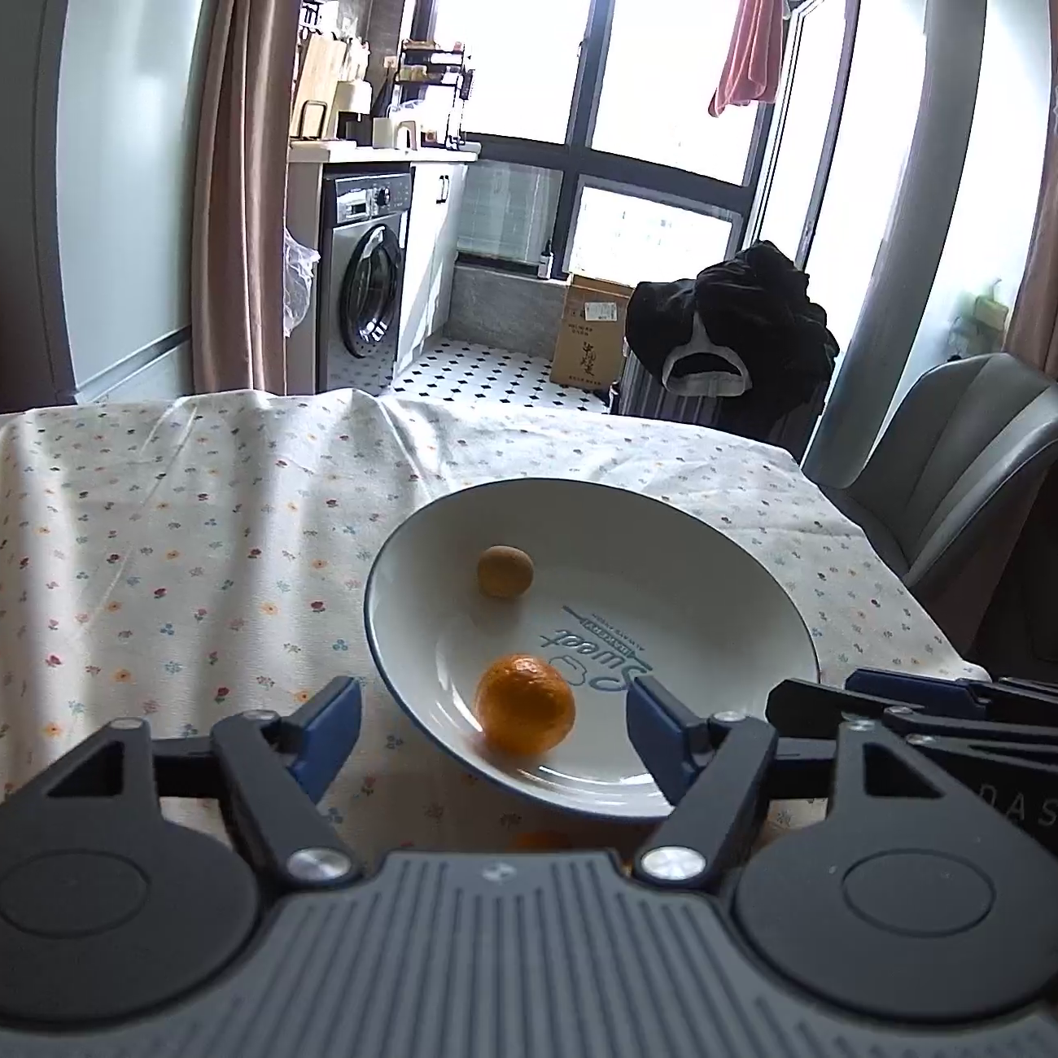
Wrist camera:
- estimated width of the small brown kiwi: 2.8 centimetres.
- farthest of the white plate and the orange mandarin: The white plate.
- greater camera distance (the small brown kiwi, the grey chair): The grey chair.
